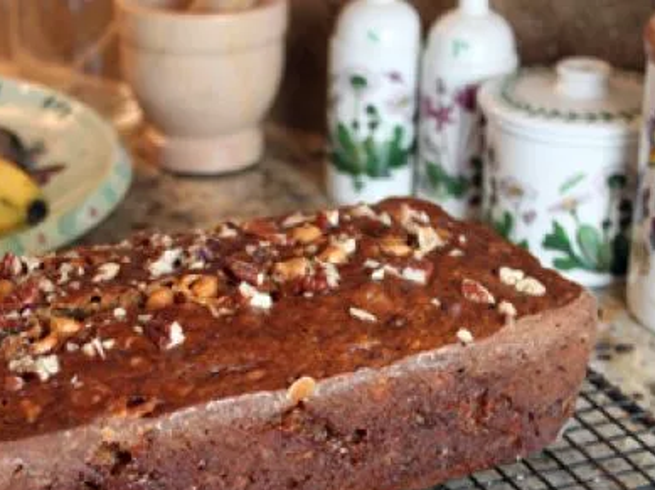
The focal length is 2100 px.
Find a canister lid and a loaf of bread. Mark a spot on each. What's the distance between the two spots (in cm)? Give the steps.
Canister lid: at (566, 101), depth ≈ 84.1 cm
Loaf of bread: at (192, 388), depth ≈ 67.3 cm
Offset in the image plane ≈ 18.3 cm
Depth offset = 84.1 - 67.3 = 16.8 cm
Straight-line distance = √(offset in the image plane² + depth offset²) = √(18.3² + 16.8²) = 24.8 cm
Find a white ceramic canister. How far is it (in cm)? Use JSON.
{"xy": [564, 164], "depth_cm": 83.5}
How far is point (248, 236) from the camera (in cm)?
75.1
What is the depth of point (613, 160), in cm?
83.1
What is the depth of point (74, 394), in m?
0.666
